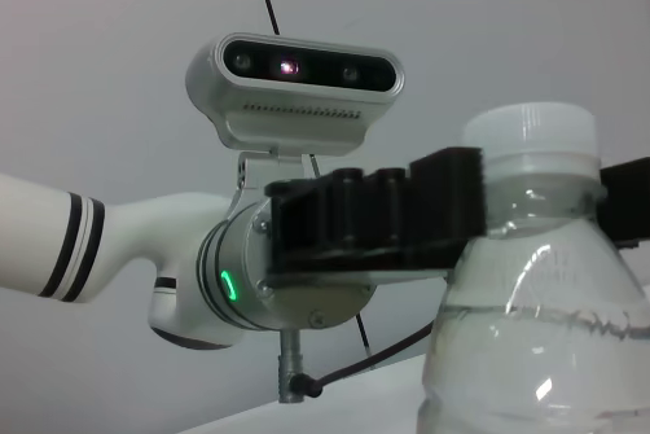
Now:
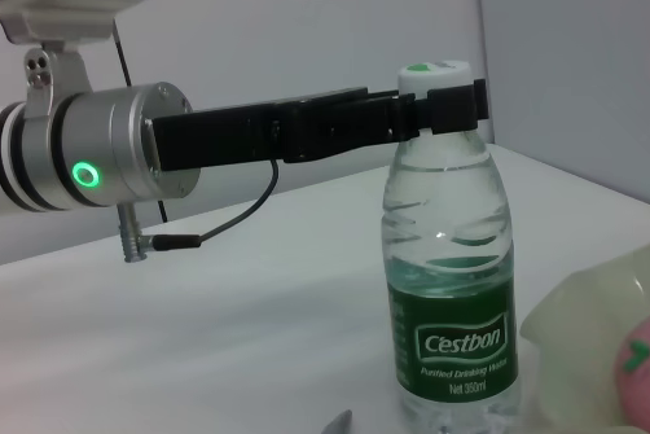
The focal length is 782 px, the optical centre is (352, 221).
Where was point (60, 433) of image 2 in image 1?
out of view
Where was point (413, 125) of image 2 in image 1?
moved
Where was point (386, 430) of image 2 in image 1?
out of view
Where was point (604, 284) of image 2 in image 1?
out of view
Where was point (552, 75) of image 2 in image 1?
out of view
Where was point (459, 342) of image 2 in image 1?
out of view
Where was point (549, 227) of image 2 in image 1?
out of view
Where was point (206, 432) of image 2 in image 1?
out of view
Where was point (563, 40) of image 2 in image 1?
out of view
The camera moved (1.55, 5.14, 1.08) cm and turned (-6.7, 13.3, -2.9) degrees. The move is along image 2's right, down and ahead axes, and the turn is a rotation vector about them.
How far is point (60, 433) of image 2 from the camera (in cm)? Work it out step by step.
Match in image 1: out of view, so can't triangulate
Depth ≈ 44.9 cm
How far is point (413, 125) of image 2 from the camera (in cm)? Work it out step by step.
Match in image 1: it moved, so can't triangulate
Depth ≈ 32.4 cm
